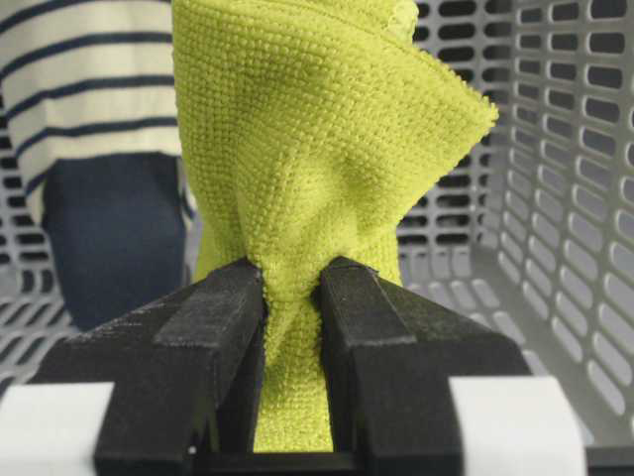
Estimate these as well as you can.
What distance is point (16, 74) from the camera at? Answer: about 270 mm
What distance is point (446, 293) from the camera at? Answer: about 340 mm
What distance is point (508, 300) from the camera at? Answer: about 324 mm
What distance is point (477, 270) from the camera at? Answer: about 349 mm
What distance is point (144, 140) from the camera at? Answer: about 282 mm
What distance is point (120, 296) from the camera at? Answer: about 306 mm
